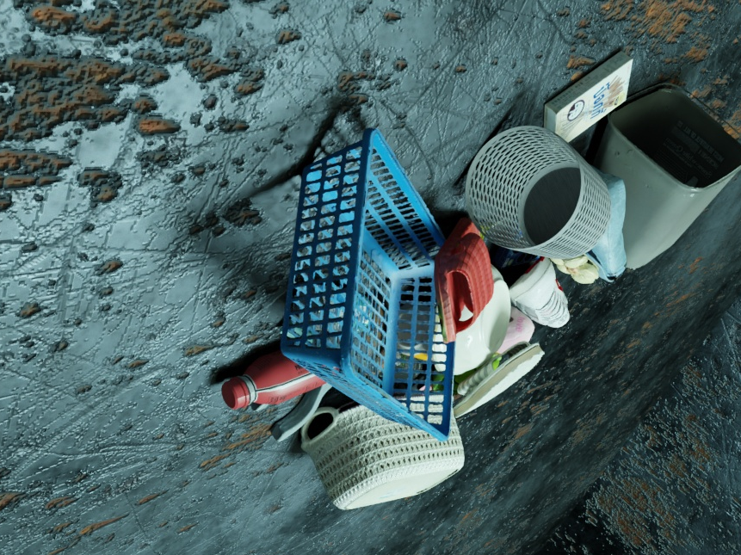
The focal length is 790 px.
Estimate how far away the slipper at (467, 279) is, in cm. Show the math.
Opposite edges: (466, 217), (447, 341)
Real size parallel to the image plane ≈ 16.2 cm
Size in the image = √((466 − 447)² + (341 − 217)²) = 125 px
Distance from the camera = focal length × real size / size in the image = 790 × 16.2 / 125 = 102.4 cm
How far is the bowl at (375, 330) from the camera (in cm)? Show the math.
Opposite edges: (381, 303), (382, 379)
Real size parallel to the image plane ≈ 10.2 cm
Size in the image = √((382 − 381)² + (379 − 303)²) = 76 px
Distance from the camera = focal length × real size / size in the image = 790 × 10.2 / 76 = 106.0 cm
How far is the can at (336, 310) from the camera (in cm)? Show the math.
Opposite edges: (286, 318), (371, 305)
Real size parallel to the image plane ≈ 10.6 cm
Size in the image = √((371 − 286)² + (318 − 305)²) = 86 px
Distance from the camera = focal length × real size / size in the image = 790 × 10.6 / 86 = 97.4 cm
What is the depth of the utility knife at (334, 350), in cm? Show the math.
Opposite edges: (280, 344), (387, 350)
Real size parallel to the image plane ≈ 13.5 cm
Size in the image = √((387 − 280)² + (350 − 344)²) = 107 px
Distance from the camera = focal length × real size / size in the image = 790 × 13.5 / 107 = 99.7 cm
